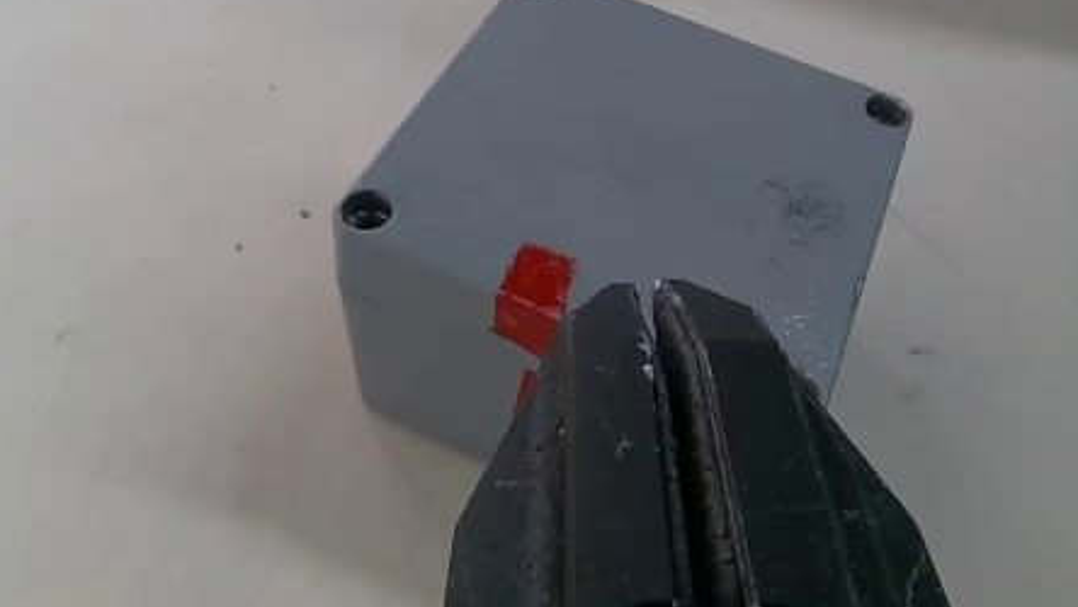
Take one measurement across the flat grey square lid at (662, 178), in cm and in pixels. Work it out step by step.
Real size ≈ 7.5 cm
Opposite edges: (419, 105), (872, 242)
Size in pixels = √((872 - 419)² + (242 - 105)²) = 473 px
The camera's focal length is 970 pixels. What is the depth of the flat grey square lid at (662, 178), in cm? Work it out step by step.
Distance = focal length × real size / size in pixels = 970 × 7.5 / 473 = 15.4 cm
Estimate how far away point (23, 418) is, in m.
0.18
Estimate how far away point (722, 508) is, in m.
0.06
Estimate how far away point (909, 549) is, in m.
0.06
